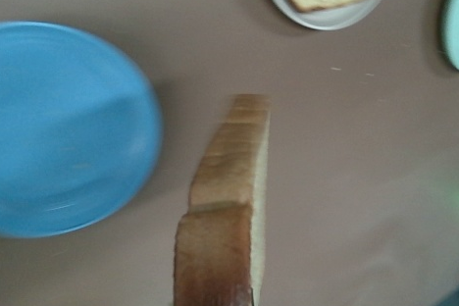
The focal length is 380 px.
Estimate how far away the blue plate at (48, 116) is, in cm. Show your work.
Actual span ≈ 20.0 cm
Edges: (48, 24), (48, 234)
Span in pixels = 234 - 24 = 210 px
Distance = focal length * actual span / span in pixels = 380 * 20.0 / 210 = 36.2 cm
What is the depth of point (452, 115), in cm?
68.8
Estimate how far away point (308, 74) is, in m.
0.490
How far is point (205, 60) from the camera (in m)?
0.413
